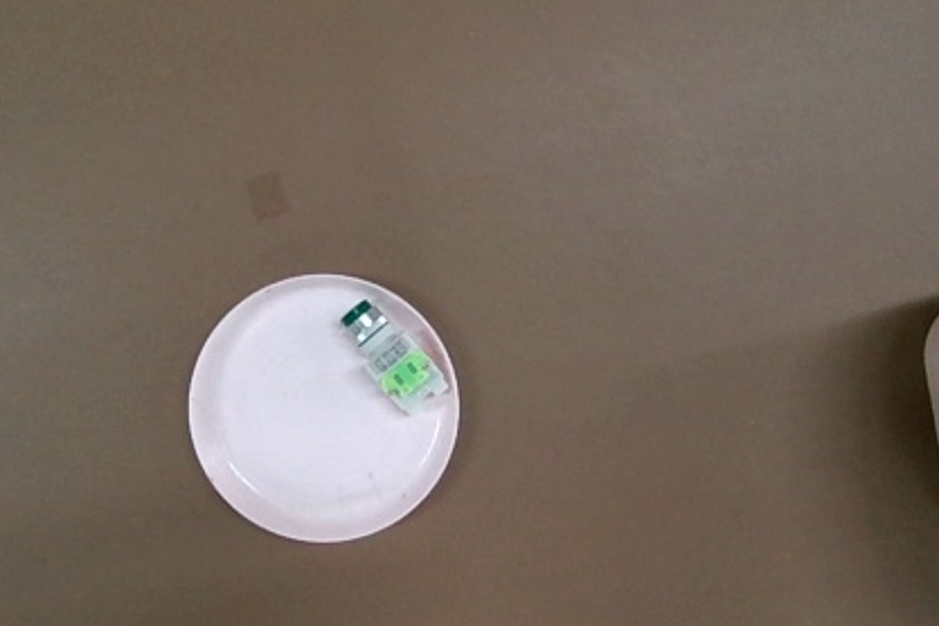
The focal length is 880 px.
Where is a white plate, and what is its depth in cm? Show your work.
Location: (305, 446)
Opposite edges: (190, 408), (458, 408)
Apparent span = 458 - 190 = 268 px
Real span: about 18.5 cm
Distance from the camera = focal length * real span / apparent span = 880 * 18.5 / 268 = 60.7 cm
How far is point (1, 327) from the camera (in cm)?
60.1
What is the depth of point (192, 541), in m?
0.613
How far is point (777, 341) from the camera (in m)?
0.625
